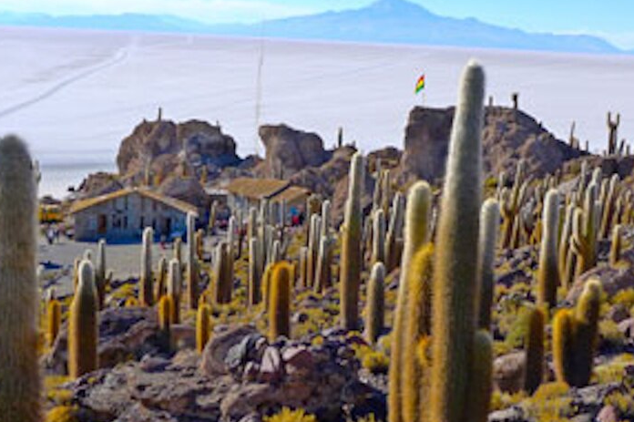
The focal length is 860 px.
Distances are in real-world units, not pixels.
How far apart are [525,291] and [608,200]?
8.24m

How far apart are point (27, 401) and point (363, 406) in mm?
6006

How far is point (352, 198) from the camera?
19.0 m

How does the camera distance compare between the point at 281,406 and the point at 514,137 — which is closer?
the point at 281,406

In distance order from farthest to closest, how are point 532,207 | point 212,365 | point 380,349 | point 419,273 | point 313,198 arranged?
point 313,198 > point 532,207 > point 380,349 > point 212,365 > point 419,273

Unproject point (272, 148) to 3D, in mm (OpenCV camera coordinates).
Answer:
(-3092, -4396, 59987)

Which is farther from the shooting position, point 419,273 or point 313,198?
point 313,198

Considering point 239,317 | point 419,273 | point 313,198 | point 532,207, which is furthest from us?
point 313,198

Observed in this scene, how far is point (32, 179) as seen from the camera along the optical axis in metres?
6.30

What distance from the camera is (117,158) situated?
6861cm

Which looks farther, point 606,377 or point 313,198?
point 313,198

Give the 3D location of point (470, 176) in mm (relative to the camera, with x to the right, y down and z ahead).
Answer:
(1627, -367, 9150)

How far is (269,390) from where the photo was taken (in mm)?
10951

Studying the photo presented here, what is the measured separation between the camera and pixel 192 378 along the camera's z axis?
1217 centimetres

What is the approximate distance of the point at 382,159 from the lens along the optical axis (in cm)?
5617

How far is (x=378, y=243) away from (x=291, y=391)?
45.5 ft

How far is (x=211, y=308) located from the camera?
83.7 ft

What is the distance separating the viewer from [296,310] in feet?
76.9

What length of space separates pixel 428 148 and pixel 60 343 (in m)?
34.7

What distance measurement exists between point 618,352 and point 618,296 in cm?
341

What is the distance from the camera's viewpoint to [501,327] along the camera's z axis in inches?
715

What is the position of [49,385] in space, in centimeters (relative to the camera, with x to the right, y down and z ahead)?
(-431, 282, 1377)

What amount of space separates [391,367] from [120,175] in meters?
56.4
